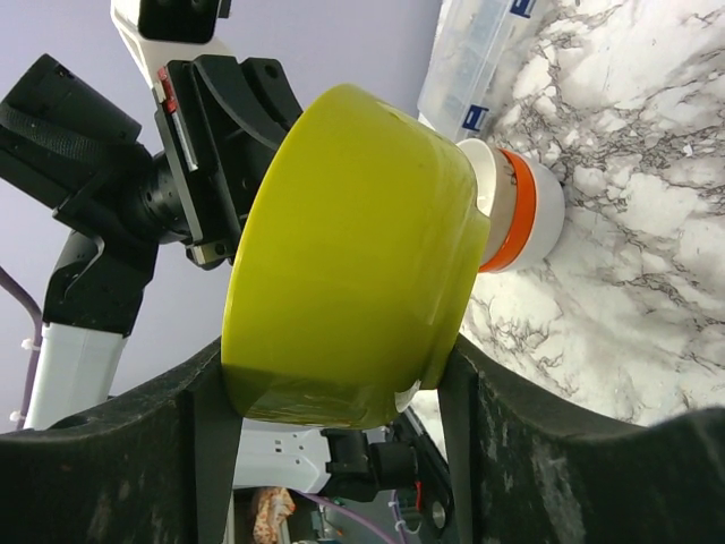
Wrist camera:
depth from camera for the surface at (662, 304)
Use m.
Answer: About 0.307 m.
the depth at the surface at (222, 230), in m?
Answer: Roughly 0.227 m.
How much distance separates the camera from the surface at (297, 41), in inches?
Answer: That's 25.9 in.
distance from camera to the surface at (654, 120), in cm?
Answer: Around 32.2 cm.
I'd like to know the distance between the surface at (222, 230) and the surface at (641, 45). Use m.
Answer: Around 0.340 m, point to point.
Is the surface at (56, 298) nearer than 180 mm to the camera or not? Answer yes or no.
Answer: no
